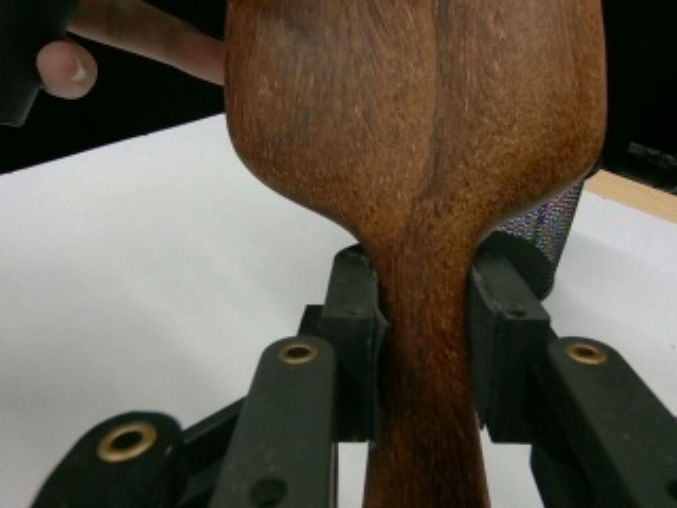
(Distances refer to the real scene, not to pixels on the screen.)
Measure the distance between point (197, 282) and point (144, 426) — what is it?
270mm

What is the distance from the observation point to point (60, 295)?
1.031ft

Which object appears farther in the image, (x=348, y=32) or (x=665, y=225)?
(x=665, y=225)

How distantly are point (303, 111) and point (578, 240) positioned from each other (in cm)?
33.7

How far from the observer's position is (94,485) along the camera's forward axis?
53 millimetres

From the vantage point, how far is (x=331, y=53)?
0.077 metres

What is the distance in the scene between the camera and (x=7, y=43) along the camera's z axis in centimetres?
16.7

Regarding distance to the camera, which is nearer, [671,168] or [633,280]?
[633,280]

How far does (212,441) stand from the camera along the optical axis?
2.62 inches

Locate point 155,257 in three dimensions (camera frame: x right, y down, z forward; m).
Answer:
(-0.131, 0.002, 0.345)

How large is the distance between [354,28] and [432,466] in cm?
7.2

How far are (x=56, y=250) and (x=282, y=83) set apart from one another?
0.337m

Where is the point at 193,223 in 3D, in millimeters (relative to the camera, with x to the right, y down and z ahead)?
(-114, -25, 378)

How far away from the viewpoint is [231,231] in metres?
0.368

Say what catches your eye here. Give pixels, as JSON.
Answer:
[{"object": "hairbrush", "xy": [417, 136]}]

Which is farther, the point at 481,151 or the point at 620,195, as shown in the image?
the point at 620,195

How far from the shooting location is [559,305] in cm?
29.4

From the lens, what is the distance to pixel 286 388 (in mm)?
62
